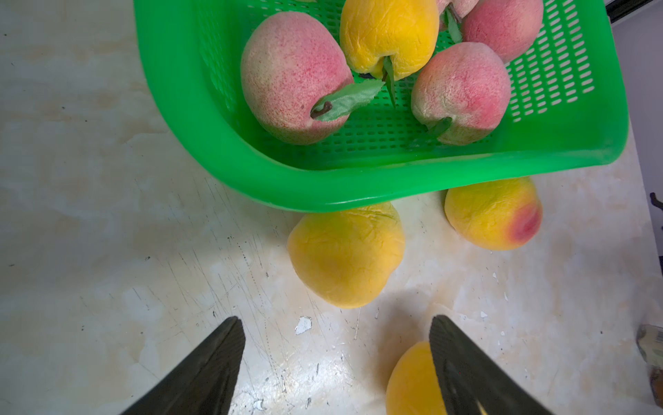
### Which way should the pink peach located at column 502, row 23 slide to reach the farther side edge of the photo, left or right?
Left.

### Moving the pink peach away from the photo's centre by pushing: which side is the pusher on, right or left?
Left.

